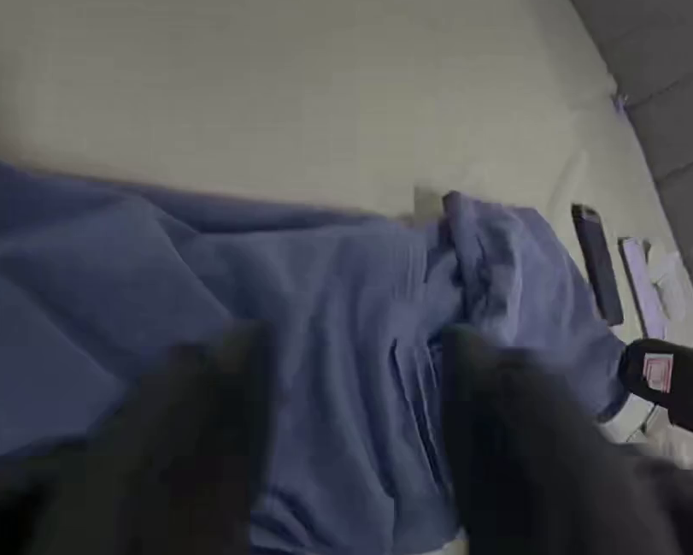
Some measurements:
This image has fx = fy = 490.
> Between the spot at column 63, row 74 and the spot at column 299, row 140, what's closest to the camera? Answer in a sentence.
Measured from the camera, the closer of the spot at column 63, row 74 and the spot at column 299, row 140 is the spot at column 63, row 74.
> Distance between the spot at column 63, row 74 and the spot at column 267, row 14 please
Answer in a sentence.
The spot at column 63, row 74 and the spot at column 267, row 14 sit about 145 millimetres from each other.
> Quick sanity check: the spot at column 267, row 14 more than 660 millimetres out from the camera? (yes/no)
No
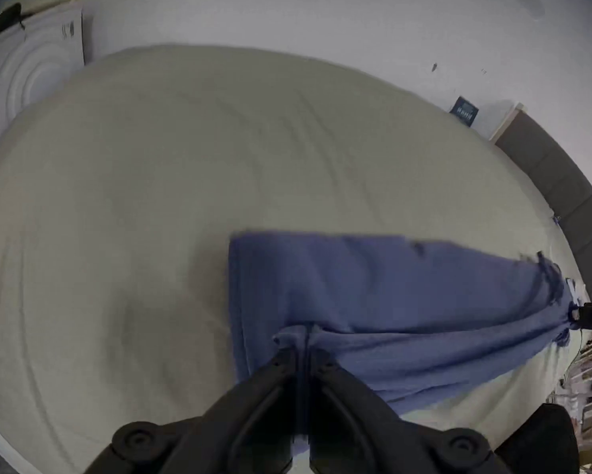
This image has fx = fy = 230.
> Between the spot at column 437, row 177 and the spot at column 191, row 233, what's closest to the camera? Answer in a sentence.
Measured from the camera, the closer of the spot at column 437, row 177 and the spot at column 191, row 233 is the spot at column 191, row 233.
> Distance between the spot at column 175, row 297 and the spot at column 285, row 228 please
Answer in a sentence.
The spot at column 175, row 297 and the spot at column 285, row 228 sit about 103 millimetres from each other.
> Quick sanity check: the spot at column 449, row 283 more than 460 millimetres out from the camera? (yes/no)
No
